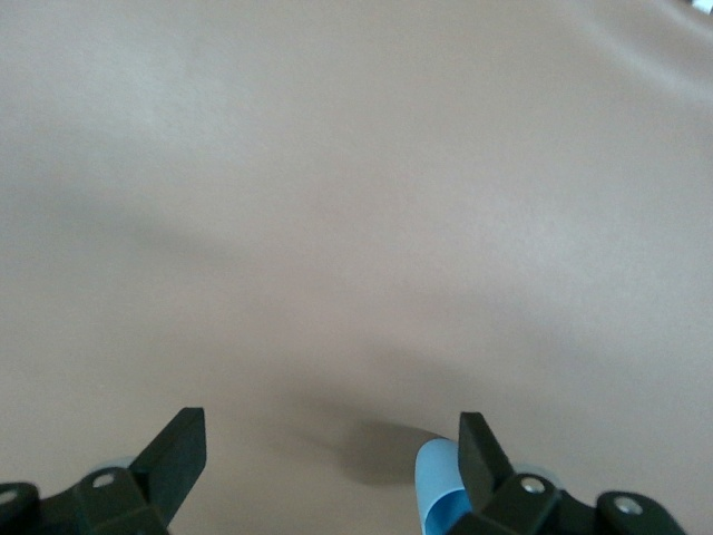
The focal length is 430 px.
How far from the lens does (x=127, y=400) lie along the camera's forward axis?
1.544ft

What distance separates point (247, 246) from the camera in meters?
0.448

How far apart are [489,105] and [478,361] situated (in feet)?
0.886

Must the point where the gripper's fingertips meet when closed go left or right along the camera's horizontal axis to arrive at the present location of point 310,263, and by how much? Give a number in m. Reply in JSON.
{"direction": "left", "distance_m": 0.042}

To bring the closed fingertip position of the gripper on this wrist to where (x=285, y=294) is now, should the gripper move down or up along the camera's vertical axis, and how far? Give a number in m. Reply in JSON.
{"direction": "up", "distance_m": 0.038}

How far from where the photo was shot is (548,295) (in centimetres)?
46.5

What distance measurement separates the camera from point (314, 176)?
438mm

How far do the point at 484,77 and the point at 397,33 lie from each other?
96 millimetres

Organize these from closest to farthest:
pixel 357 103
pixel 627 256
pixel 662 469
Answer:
pixel 357 103 < pixel 627 256 < pixel 662 469

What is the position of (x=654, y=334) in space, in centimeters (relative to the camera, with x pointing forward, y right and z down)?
(47.5, 32.7, 7.0)

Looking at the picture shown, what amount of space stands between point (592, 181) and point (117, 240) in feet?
1.624

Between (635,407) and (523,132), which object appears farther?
(635,407)

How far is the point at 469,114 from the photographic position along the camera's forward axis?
432 mm

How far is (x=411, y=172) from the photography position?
44.0 centimetres

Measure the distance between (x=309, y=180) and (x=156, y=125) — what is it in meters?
0.159

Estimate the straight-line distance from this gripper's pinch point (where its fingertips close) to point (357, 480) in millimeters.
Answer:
376

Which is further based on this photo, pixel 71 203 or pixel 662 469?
pixel 662 469

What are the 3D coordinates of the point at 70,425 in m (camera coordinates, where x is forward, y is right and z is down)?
(0.473, -0.320, 0.169)

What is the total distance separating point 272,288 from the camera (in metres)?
0.456

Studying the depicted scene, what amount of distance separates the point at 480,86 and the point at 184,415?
0.408 m

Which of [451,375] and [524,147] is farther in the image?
[451,375]

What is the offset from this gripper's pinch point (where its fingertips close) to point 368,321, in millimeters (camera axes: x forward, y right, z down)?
(300, 19, -9)

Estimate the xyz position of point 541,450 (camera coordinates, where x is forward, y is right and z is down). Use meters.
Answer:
(0.495, 0.210, 0.206)

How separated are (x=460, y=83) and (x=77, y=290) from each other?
0.448 meters

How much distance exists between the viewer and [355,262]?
454 mm

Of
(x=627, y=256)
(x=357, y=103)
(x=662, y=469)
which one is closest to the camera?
(x=357, y=103)

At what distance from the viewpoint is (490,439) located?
130mm
